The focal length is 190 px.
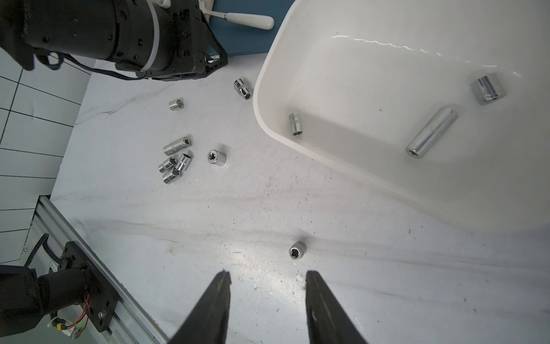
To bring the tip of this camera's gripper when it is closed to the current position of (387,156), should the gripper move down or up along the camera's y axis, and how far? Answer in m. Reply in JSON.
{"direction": "up", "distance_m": 0.066}

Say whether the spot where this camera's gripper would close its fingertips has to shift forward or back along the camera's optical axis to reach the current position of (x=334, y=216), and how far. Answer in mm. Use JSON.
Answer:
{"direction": "forward", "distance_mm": 130}

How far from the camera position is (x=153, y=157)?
362 mm

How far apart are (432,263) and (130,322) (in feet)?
1.491

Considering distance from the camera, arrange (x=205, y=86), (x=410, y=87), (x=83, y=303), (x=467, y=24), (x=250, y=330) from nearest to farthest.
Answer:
(x=467, y=24) < (x=410, y=87) < (x=250, y=330) < (x=205, y=86) < (x=83, y=303)

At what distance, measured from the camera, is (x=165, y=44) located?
182 millimetres

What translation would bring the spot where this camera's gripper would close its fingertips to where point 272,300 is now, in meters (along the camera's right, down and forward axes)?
(0.005, 0.100, 0.147)

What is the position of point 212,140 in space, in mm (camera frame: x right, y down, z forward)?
(-89, -47, 311)

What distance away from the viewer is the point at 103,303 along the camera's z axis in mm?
349

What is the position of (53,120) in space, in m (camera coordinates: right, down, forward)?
(-0.543, -0.121, 0.486)

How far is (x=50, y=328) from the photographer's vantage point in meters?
0.420

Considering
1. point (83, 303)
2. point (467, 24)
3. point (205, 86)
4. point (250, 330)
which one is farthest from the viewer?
point (83, 303)

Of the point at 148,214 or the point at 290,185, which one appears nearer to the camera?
the point at 290,185

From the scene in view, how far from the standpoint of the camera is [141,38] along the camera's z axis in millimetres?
166

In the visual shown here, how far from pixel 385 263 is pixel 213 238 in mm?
222

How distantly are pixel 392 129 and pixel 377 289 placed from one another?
16.0 cm

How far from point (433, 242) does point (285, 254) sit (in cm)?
15.3

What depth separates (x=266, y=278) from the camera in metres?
0.248

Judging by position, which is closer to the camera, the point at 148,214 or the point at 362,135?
the point at 362,135

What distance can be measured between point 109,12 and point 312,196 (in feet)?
0.800

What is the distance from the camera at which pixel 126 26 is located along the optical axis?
0.156 m

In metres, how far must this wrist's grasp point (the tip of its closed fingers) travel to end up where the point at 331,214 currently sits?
0.151

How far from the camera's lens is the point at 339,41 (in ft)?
0.809

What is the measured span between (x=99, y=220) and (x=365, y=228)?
1.645ft

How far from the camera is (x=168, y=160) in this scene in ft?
1.076

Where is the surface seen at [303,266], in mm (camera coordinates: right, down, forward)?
(43, 106, 232)

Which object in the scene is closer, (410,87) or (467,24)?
(467,24)
